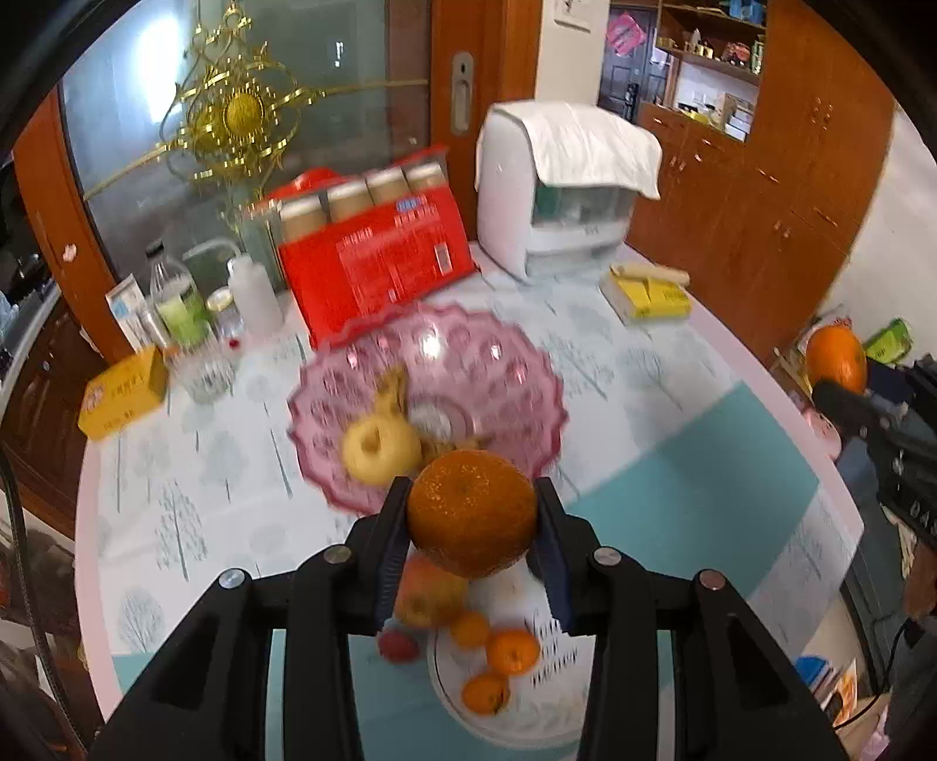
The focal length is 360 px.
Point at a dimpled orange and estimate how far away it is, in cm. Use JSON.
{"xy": [469, 506], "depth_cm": 9.6}
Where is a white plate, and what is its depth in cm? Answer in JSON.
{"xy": [551, 698], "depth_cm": 23.0}
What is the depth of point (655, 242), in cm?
185.8
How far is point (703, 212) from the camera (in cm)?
145.3
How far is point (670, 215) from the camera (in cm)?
165.9
